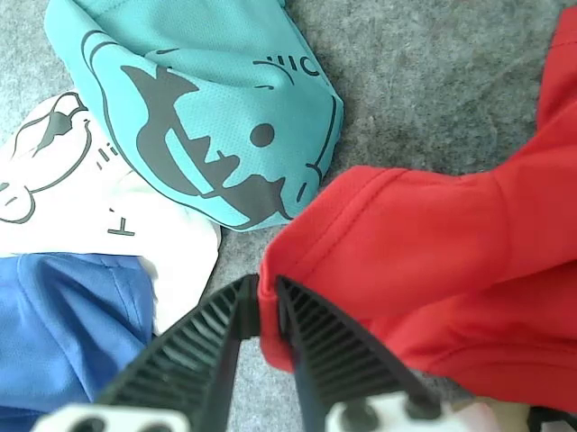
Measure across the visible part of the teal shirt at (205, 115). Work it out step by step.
True size ≈ 12.1 cm
Edges: (95, 115), (342, 115)
Size in pixels = 342 - 95 = 247 px
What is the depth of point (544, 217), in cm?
15.3
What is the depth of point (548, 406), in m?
0.17
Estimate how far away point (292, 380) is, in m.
0.23
